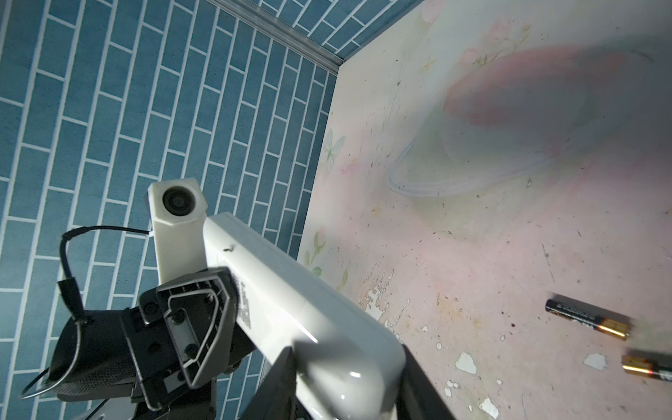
depth reading for point (411, 7) (mm): 465
point (160, 86) depth value (mm): 538
camera range to point (163, 260) (mm): 190
point (105, 318) z-depth (mm): 204
range to point (267, 65) (mm): 637
depth of point (432, 144) (mm): 334
